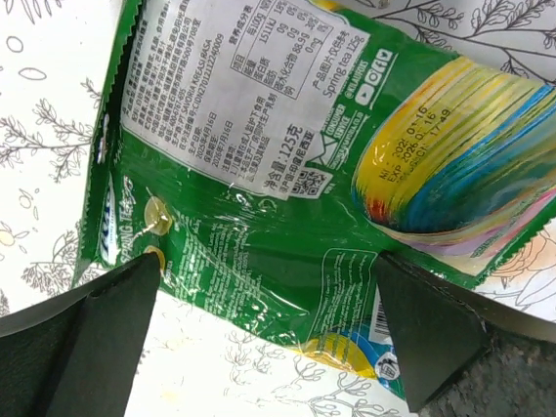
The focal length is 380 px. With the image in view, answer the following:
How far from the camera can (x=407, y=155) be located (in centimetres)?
10.9

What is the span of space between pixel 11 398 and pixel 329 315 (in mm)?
103

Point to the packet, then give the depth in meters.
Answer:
(266,169), 0.116 meters

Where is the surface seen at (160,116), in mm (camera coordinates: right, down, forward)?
(-36, -28, 116)

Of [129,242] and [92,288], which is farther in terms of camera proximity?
[129,242]

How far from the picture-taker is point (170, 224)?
135mm

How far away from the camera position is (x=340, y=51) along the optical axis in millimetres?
101

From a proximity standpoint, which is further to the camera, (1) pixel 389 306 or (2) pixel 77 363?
(1) pixel 389 306

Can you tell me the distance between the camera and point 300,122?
0.109 metres

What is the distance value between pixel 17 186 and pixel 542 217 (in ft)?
0.664

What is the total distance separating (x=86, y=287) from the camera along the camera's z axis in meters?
0.103

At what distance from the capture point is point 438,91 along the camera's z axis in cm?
10.2

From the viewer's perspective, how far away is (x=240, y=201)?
12.4cm

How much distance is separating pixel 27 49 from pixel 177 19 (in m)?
0.077

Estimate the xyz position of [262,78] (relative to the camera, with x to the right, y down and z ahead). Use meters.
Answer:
(-0.004, -0.036, 0.105)

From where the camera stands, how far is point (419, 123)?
10.4 centimetres

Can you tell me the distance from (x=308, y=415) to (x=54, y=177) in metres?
0.172

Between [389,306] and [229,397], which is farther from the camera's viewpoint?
[229,397]
